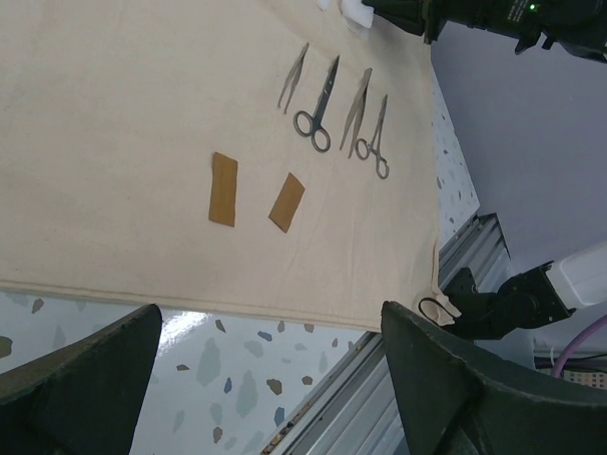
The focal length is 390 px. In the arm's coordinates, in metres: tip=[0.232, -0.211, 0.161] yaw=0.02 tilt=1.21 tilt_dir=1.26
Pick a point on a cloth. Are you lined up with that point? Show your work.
Cloth: at (102, 104)
Where the gripper would land if lowered straight down: (129, 320)
Offset right in the picture: about -0.034 m
Offset up in the picture: about 0.145 m
Picture right, in the arm's axes = (cos(yaw), sin(yaw)) = (cos(0.02), sin(0.02)) = (1.000, 0.020)
Picture up, in the arm's axes = (-sin(yaw), cos(yaw)) = (-0.020, 1.000)
Move = offset right * picture right + offset up * picture up = -0.034 * (1.000, 0.020) + 0.145 * (-0.020, 1.000) = (-0.037, 0.144) m
Goal = tip + move = (0.232, -0.211) + (-0.037, 0.144) = (0.195, -0.067) m
Length of the move = sqrt((-0.037)^2 + 0.144^2) = 0.149 m
Lined up (within 0.02 m)? 0.149 >= 0.02, so no
